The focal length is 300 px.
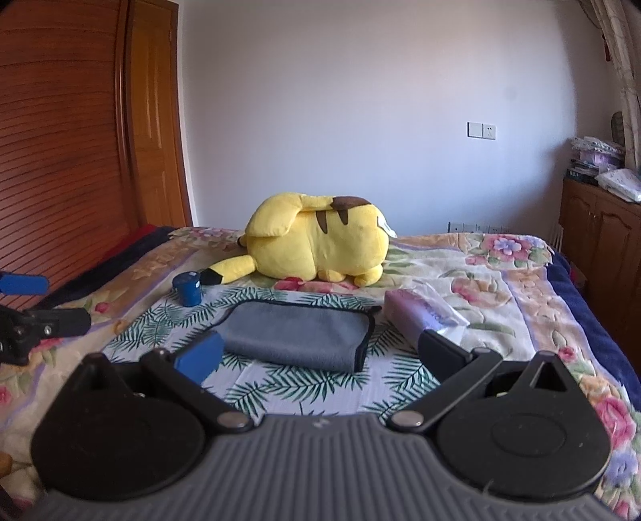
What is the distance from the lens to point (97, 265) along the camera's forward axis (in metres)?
0.720

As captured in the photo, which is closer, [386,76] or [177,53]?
[386,76]

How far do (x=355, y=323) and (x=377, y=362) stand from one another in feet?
0.324

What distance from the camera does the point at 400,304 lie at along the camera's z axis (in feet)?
1.630

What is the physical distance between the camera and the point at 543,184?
127.9cm

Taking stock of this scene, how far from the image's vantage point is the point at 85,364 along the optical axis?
6.8 cm

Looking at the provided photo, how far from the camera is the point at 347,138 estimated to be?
1502mm

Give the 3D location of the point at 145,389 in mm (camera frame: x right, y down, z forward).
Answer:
(-58, 41, 78)

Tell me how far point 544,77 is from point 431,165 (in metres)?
0.905

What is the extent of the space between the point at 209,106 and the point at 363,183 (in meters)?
1.094

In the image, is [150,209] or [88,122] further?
[150,209]

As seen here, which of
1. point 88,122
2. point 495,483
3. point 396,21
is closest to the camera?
point 495,483

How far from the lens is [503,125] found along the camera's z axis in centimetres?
123.3

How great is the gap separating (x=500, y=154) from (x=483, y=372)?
5.405 ft

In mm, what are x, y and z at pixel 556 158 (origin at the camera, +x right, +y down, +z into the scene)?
(1306, -587, 1191)

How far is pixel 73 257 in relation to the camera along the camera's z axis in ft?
2.138

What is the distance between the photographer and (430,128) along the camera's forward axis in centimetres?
136.3
